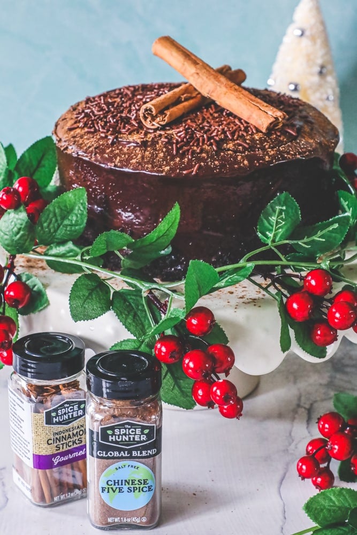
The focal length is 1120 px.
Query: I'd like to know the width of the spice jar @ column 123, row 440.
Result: The spice jar @ column 123, row 440: about 4.4 centimetres.
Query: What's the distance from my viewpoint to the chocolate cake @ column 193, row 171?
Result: It's about 76.3 centimetres away.
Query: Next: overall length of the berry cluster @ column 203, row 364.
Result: Approximately 7.0 centimetres.
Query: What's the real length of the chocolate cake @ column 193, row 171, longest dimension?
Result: 19.1 centimetres.
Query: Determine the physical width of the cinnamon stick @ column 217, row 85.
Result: Somewhere near 2.0 centimetres.
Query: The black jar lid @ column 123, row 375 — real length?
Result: Roughly 4.4 centimetres at its longest.
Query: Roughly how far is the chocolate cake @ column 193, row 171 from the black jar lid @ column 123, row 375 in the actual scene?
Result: Looks like 16.8 centimetres.
